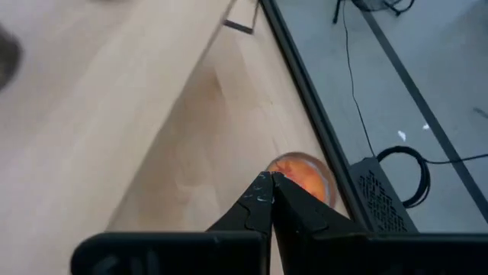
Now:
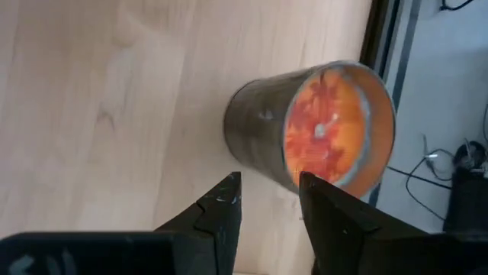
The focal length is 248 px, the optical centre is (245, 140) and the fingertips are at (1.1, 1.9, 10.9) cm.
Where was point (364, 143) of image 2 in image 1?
[325, 182]
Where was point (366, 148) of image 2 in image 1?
[328, 186]
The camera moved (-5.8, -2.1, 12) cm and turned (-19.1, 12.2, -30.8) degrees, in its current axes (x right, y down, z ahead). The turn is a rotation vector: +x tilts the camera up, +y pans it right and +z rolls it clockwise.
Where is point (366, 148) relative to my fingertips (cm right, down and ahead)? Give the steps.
Same point in image 1: (328, 186)
Lens distortion: small
Without the rotation = (328, 186) rotated by (19.1, -12.2, 30.8) degrees = (261, 126)
Shift in x = 261 - 366 = -105 px
Pixels from centre = 261 - 245 = 16 px
Depth = (focal length × move right - pixels from centre × move ahead) / shift = (248 × (-5.8) - 16 × 12) / (-105) = (-1438.4 - 192) / (-105) = -1630.4 / (-105) = 15.5 cm
Right of the camera = (x - centre x) × depth / focal length = (366 - 245) × 15.5 / 248 = 7.6 cm
Down from the camera = (y - centre y) × depth / focal length = (148 - 140) × 15.5 / 248 = 0.5 cm
From the fingertips = (right, down, depth) - fingertips = (7.6, 0.5, 15.5) - (1.1, 1.9, 10.9) = (6.5, -1.4, 4.6) cm
Between the fingers? no
